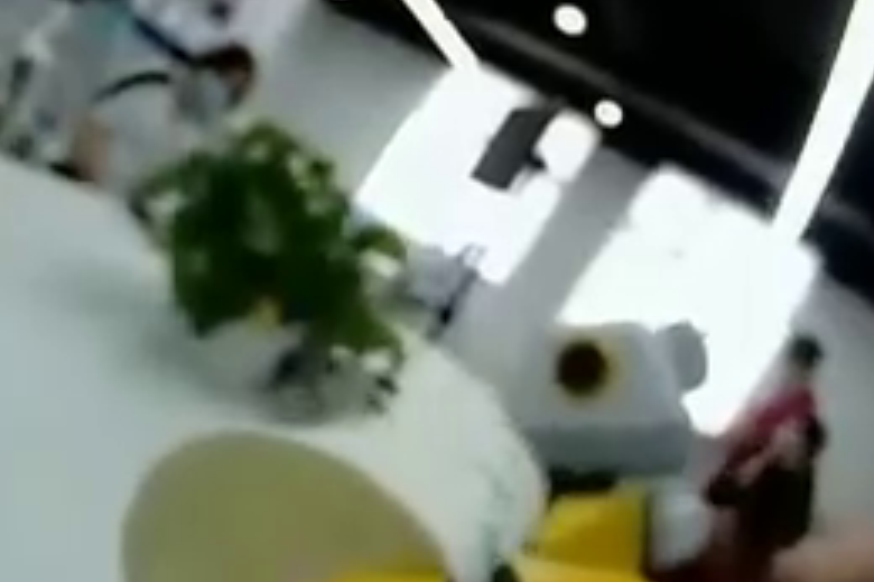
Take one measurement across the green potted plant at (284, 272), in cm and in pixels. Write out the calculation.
Real span ~ 24.1 cm
Opposite edges: (209, 339), (355, 210)
Apparent span = sqrt((355 - 209)**2 + (339 - 210)**2) = 195 px
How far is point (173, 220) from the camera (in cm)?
83.9
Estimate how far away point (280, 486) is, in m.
0.10
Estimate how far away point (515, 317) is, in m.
5.50
